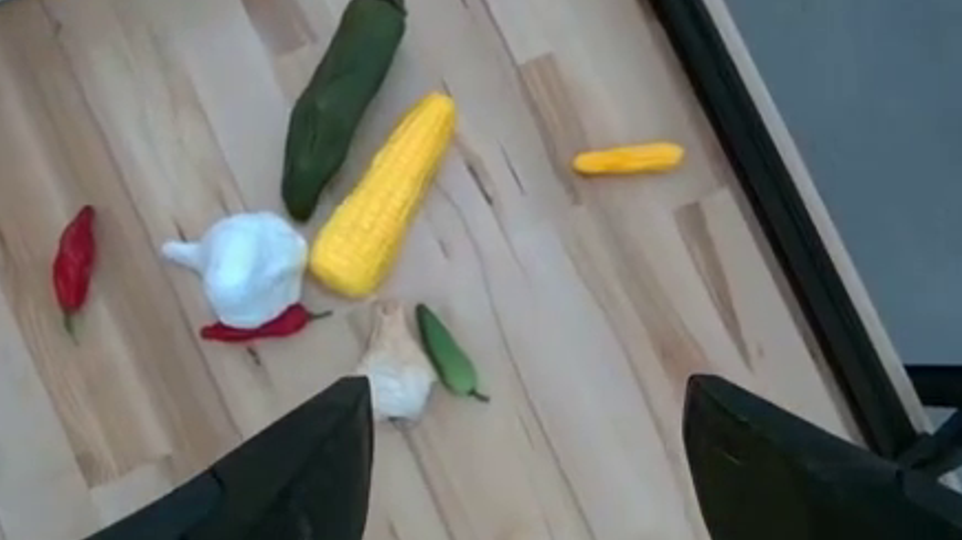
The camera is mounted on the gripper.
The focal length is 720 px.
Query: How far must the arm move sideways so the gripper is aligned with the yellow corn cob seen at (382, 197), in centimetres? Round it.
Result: 5 centimetres left
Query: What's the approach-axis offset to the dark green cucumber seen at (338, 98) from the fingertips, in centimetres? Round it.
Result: roughly 29 centimetres
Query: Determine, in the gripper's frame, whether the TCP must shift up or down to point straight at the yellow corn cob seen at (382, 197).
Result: down
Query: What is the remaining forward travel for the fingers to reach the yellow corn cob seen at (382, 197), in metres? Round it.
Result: roughly 0.26 metres
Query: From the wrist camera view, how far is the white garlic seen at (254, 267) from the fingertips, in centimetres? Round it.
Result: roughly 26 centimetres
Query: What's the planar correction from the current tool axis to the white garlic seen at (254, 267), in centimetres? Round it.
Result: 11 centimetres left, then 5 centimetres down
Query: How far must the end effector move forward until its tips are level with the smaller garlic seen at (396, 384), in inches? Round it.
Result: roughly 9 inches
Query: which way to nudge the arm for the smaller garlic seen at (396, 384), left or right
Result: left
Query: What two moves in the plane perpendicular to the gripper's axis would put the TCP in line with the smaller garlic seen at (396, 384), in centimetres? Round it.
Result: 4 centimetres left, then 11 centimetres down
